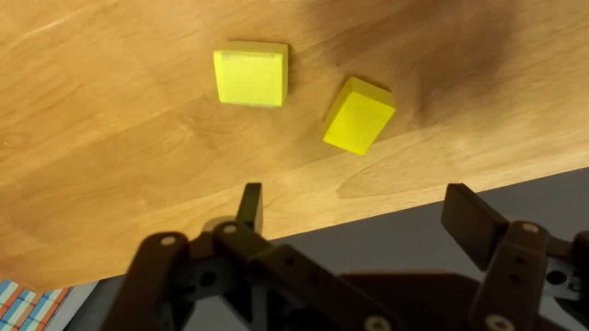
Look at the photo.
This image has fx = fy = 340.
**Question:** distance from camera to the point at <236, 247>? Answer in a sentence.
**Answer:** Looking through the camera, the point at <236, 247> is about 10.4 centimeters away.

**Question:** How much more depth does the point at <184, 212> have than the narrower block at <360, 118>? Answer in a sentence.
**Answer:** The point at <184, 212> is more remote from the camera than the narrower block at <360, 118> by 10.2 centimeters.

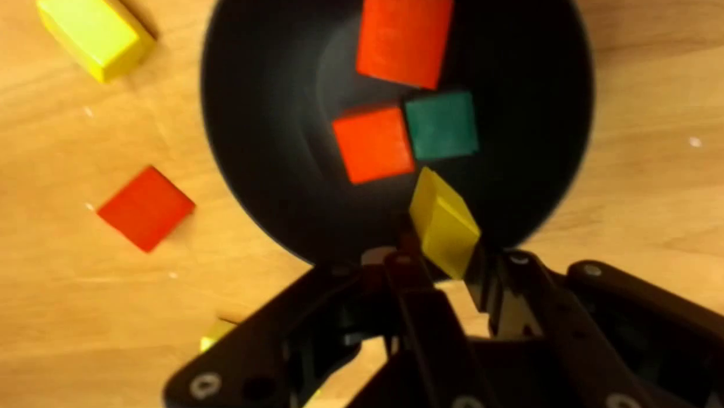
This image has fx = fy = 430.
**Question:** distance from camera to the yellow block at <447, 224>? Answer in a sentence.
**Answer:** Looking through the camera, the yellow block at <447, 224> is about 15.1 centimeters away.

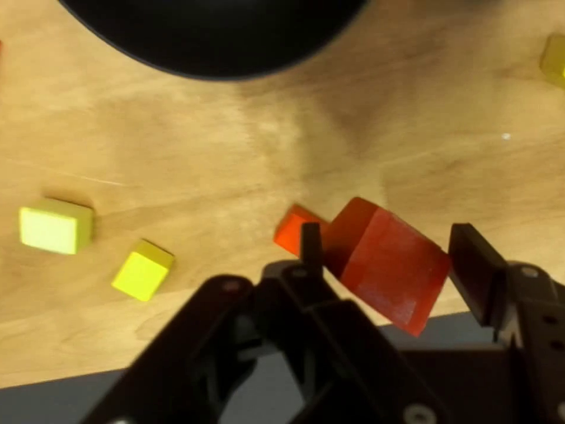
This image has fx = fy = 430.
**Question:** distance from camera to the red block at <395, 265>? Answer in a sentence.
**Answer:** Looking through the camera, the red block at <395, 265> is about 14.8 centimeters away.

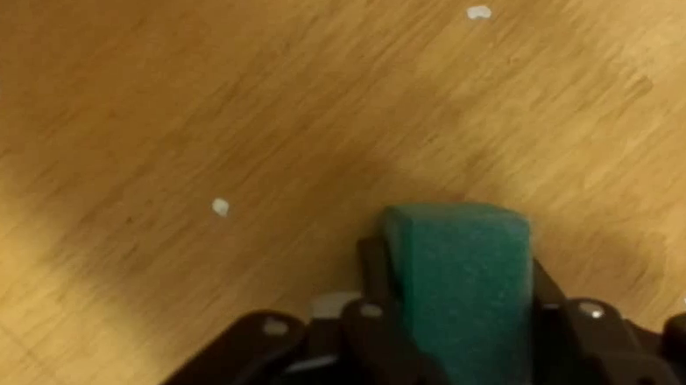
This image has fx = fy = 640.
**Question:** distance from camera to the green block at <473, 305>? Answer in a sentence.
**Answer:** Looking through the camera, the green block at <473, 305> is about 13.7 centimeters away.

